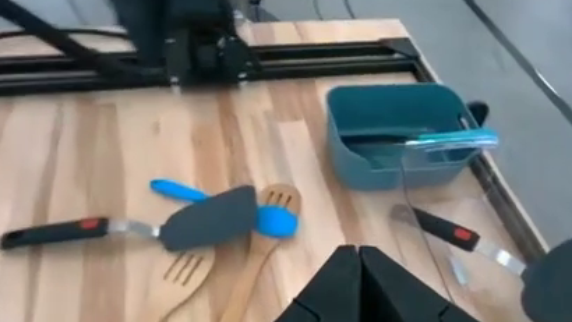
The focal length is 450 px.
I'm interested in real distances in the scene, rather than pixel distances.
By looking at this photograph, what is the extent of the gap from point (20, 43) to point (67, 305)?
49.4 centimetres

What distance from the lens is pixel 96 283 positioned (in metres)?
0.51

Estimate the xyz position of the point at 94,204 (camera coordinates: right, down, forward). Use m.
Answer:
(-0.239, 0.055, 0.582)

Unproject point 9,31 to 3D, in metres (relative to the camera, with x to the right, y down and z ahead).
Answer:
(-0.461, -0.215, 0.798)

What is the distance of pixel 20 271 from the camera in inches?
20.16

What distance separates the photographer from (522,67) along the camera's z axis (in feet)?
8.02

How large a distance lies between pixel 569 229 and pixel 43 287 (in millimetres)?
1814

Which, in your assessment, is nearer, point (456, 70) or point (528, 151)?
point (528, 151)

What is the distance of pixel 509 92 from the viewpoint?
2277mm

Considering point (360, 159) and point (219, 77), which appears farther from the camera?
point (219, 77)

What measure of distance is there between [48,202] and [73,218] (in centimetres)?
4.3

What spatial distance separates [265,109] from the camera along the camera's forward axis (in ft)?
2.39

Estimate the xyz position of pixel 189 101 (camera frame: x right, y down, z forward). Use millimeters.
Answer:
(-151, -93, 731)

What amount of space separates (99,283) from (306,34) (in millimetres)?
574

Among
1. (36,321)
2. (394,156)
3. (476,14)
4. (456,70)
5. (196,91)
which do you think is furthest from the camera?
(476,14)

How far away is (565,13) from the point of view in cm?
292.0

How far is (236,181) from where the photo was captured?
623 mm

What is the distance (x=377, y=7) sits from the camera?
278.5 centimetres

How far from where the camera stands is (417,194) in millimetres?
622

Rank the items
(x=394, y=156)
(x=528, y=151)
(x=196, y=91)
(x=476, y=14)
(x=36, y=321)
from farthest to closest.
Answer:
(x=476, y=14), (x=528, y=151), (x=196, y=91), (x=394, y=156), (x=36, y=321)

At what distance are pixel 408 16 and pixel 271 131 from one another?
2.34 meters

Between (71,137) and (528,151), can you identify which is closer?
(71,137)

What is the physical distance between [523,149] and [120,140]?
6.121ft
